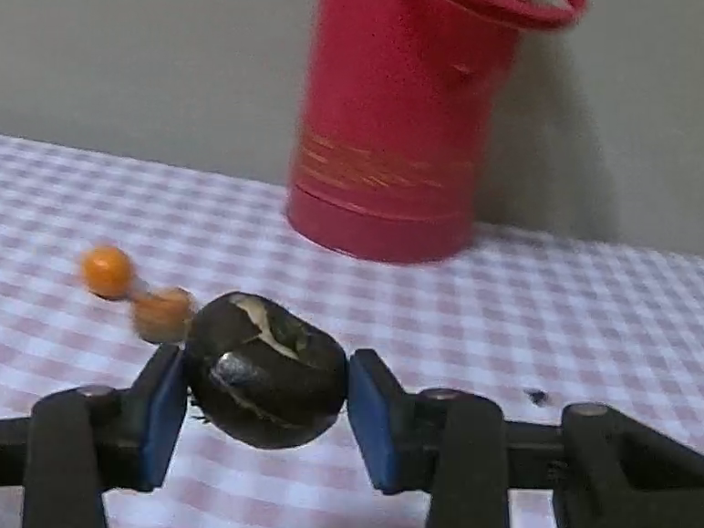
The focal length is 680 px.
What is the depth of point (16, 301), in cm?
37.8
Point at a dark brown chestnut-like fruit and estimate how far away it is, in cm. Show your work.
Position in the image: (266, 376)
Opposite edges: (188, 330), (335, 418)
Apparent size = √((335 − 188)² + (418 − 330)²) = 171 px
Actual size ≈ 3.6 cm
Depth = focal length × actual size ÷ apparent size = 680 × 3.6 ÷ 171 = 14.3 cm
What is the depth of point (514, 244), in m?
0.564
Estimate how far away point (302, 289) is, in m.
0.444
